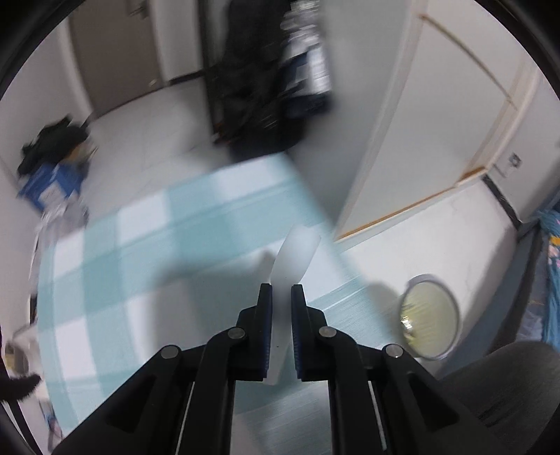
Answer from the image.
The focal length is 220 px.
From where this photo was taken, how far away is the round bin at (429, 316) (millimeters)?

Approximately 459 millimeters

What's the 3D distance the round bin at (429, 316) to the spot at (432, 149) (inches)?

Approximately 17.6 inches

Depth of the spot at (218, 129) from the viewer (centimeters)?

Approximately 89.7 centimeters

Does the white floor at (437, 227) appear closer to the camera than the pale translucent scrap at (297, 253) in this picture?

No

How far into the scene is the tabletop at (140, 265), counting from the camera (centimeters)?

Approximately 21.3 centimeters

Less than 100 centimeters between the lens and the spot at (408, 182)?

Yes

